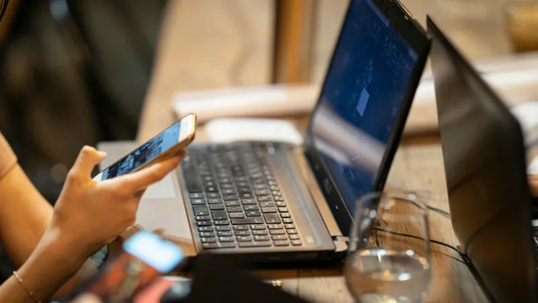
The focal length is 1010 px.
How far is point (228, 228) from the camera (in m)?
1.832
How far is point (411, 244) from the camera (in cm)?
159.2
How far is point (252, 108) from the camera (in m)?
2.449
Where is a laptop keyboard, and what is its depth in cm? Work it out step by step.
Location: (237, 198)
Edges: (194, 147), (277, 245)
Size in pixels = √((277 - 194)² + (245 - 147)²) = 128 px
Real size ≈ 25.0 cm
Depth = focal length · real size / size in pixels = 1010 · 25.0 / 128 = 197.3 cm
